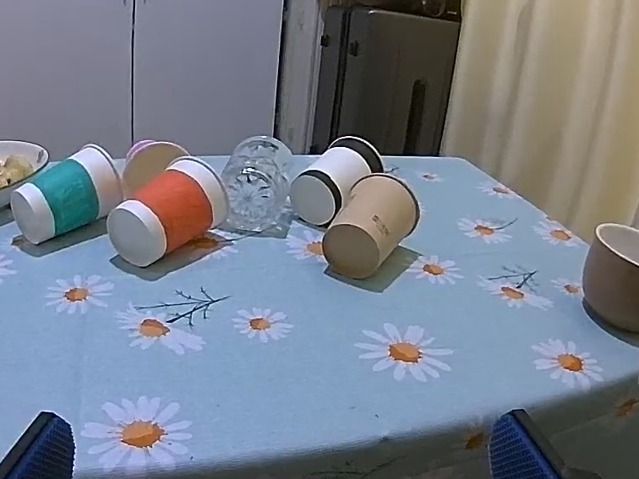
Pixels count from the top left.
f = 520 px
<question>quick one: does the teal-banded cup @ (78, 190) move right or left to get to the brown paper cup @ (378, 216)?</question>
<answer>Right.</answer>
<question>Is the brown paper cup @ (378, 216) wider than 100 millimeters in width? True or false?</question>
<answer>False.</answer>
